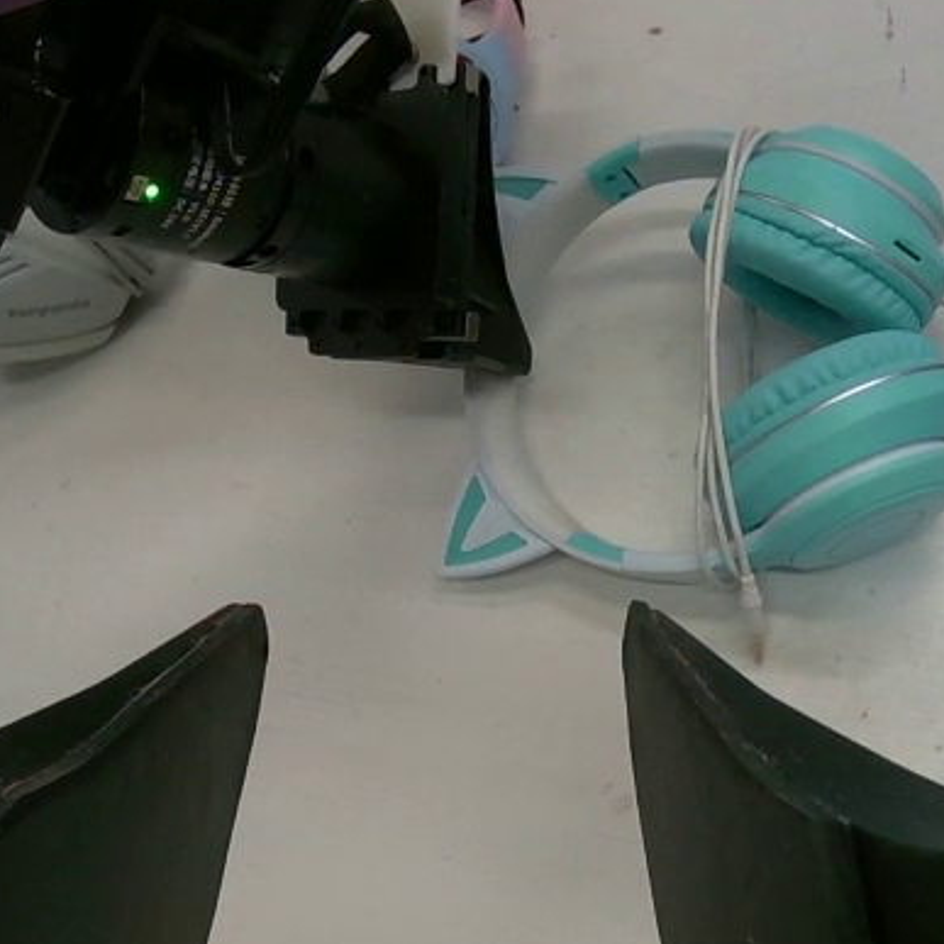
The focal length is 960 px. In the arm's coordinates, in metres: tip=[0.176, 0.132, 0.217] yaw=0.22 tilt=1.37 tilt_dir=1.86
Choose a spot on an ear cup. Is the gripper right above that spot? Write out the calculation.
Ear cup: pixel (847, 440)
Spot straight below the gripper: (657, 839)
Gap right in the image: about 0.077 m
Gap up in the image: about 0.100 m
Image right, in the arm's axes = (cos(yaw), sin(yaw)) = (cos(0.22), sin(0.22)) = (0.976, 0.218)
Image up, in the arm's axes = (-sin(yaw), cos(yaw)) = (-0.218, 0.976)
Move = gap right * image right + gap up * image up = 0.077 * (0.976, 0.218) + 0.100 * (-0.218, 0.976) = (0.053, 0.114) m
Goal = tip + move = (0.176, 0.132) + (0.053, 0.114) = (0.229, 0.246) m
Distance to move = sqrt(0.053^2 + 0.114^2) = 0.126 m
Lined up (within 0.02 m)? 0.126 >= 0.02, so no
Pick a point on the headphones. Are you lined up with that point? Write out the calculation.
Headphones: pixel (37, 298)
Spot straight below the gripper: (657, 839)
Gap right in the image: about -0.266 m
Gap up in the image: about 0.252 m
Image right, in the arm's axes = (cos(yaw), sin(yaw)) = (cos(0.22), sin(0.22)) = (0.976, 0.218)
Image up, in the arm's axes = (-sin(yaw), cos(yaw)) = (-0.218, 0.976)
Move = gap right * image right + gap up * image up = -0.266 * (0.976, 0.218) + 0.252 * (-0.218, 0.976) = (-0.315, 0.188) m
Goal = tip + move = (0.176, 0.132) + (-0.315, 0.188) = (-0.139, 0.320) m
Distance to move = sqrt((-0.315)^2 + 0.188^2) = 0.367 m
Lined up (within 0.02 m)? 0.367 >= 0.02, so no
